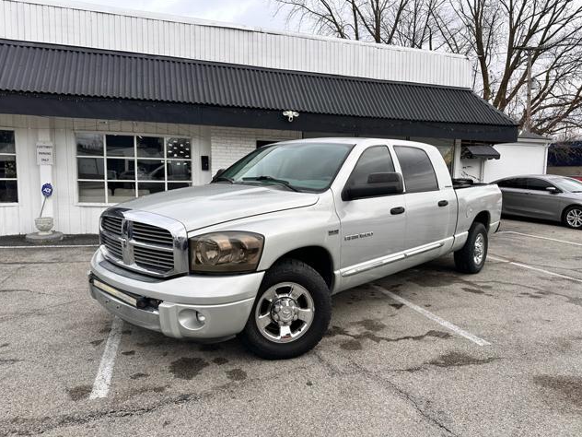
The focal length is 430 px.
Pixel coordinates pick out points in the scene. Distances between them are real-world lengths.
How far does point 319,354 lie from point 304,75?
28.5 ft

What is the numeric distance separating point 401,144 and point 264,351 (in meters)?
2.88

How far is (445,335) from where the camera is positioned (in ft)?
13.4

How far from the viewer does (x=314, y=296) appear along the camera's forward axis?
349cm

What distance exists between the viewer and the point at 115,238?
11.6ft

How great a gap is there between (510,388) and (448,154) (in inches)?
436

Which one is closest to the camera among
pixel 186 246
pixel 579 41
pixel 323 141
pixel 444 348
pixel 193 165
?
pixel 186 246

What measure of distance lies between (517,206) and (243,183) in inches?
469

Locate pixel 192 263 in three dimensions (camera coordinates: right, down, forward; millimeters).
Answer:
(-695, 316, 3016)

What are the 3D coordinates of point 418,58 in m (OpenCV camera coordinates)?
(3.71, -4.65, 12.35)

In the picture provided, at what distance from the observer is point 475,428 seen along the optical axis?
2641 mm

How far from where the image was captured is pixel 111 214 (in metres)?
3.62

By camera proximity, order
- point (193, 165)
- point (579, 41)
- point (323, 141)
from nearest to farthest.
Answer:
point (323, 141), point (193, 165), point (579, 41)

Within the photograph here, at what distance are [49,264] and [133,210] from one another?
4411 mm

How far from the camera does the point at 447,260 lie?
7.27 m

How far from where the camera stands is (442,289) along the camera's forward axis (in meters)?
5.57

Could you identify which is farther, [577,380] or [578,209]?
[578,209]

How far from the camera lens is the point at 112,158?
32.1 feet

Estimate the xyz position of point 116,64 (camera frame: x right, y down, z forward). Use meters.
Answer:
(-3.78, -3.35, 9.22)

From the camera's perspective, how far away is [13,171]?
9.29 meters

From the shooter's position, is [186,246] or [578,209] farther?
[578,209]

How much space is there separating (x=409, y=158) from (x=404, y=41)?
2992cm

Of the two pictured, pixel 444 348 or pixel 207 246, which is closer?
pixel 207 246
